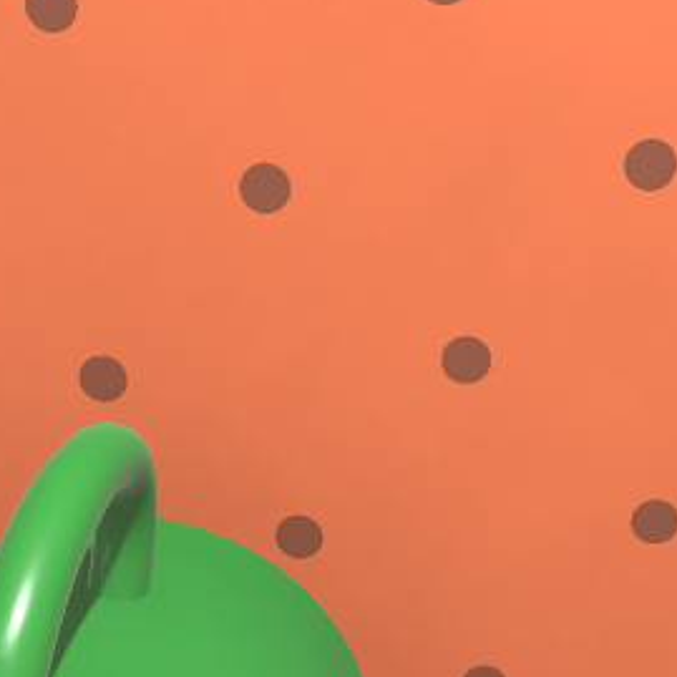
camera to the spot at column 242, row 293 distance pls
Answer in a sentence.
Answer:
In this image, the depth of the spot at column 242, row 293 is roughly 231 mm.
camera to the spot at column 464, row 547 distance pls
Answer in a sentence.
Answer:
In this image, the depth of the spot at column 464, row 547 is roughly 241 mm.
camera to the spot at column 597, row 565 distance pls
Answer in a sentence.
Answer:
In this image, the depth of the spot at column 597, row 565 is roughly 240 mm.
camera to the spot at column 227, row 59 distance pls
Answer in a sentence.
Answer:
In this image, the depth of the spot at column 227, row 59 is roughly 220 mm.
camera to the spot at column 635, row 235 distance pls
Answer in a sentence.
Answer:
In this image, the depth of the spot at column 635, row 235 is roughly 222 mm.
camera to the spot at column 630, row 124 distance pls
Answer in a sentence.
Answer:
In this image, the depth of the spot at column 630, row 124 is roughly 217 mm.
